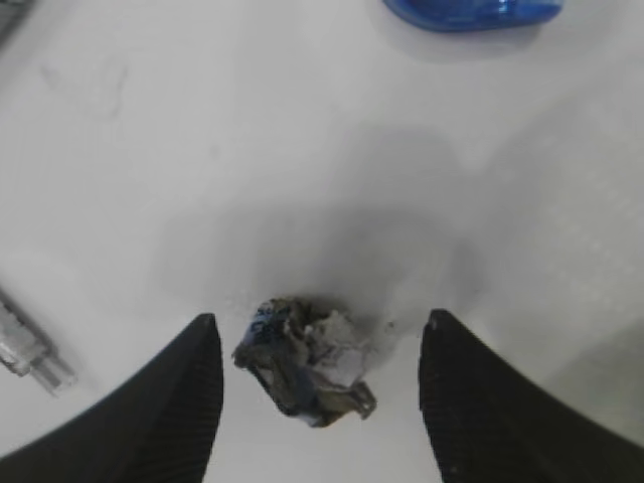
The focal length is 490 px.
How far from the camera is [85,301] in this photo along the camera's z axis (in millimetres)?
146

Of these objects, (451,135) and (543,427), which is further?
(451,135)

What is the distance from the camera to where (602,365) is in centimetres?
14.0

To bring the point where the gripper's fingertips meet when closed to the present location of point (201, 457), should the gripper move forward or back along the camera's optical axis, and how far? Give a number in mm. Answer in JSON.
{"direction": "back", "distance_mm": 21}

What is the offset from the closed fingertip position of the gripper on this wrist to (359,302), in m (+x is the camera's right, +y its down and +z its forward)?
(0.011, -0.003, 0.018)

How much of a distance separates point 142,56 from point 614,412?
0.533ft

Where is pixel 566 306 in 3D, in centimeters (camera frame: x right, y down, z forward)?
(6.6, 2.3, 13.5)

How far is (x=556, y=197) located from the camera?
0.127 metres

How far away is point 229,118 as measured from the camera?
126mm

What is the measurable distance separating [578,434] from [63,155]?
0.132 metres

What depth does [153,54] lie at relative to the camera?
0.404ft

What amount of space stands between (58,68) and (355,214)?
0.084m

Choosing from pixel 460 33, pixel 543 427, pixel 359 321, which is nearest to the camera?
pixel 543 427

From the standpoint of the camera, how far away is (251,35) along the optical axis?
4.72 inches

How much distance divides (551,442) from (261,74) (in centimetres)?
9.8

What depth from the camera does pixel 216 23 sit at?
0.393ft

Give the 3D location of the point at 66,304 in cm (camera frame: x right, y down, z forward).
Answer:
(-7.6, 2.4, 14.7)

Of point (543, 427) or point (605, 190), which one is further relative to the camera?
point (605, 190)

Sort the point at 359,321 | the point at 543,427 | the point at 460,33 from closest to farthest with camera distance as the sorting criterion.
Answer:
the point at 543,427 → the point at 460,33 → the point at 359,321

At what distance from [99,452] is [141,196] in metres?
0.081

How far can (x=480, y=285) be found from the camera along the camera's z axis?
0.135m

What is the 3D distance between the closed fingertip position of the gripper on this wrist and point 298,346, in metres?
0.008

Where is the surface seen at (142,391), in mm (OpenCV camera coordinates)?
(-30, 28, 82)

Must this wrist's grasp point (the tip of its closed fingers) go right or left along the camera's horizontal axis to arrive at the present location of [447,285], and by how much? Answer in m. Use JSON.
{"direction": "right", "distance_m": 0.035}

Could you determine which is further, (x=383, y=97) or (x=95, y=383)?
(x=95, y=383)

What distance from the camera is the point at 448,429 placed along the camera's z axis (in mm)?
101

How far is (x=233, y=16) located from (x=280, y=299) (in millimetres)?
73
